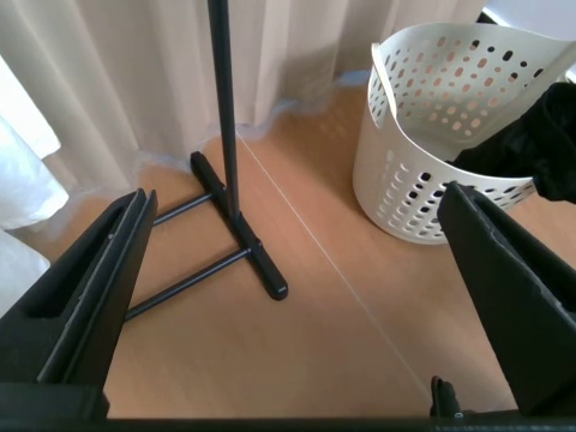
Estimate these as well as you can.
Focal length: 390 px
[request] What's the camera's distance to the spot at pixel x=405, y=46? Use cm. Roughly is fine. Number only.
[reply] 79
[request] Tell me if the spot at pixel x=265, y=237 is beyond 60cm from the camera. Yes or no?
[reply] Yes
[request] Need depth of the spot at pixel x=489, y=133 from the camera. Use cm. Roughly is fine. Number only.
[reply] 92
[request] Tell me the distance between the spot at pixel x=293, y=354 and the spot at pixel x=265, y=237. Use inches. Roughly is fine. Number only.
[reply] 10
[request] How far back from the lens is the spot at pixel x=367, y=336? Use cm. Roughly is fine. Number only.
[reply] 80
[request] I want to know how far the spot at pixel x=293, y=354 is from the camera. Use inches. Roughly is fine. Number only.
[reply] 30
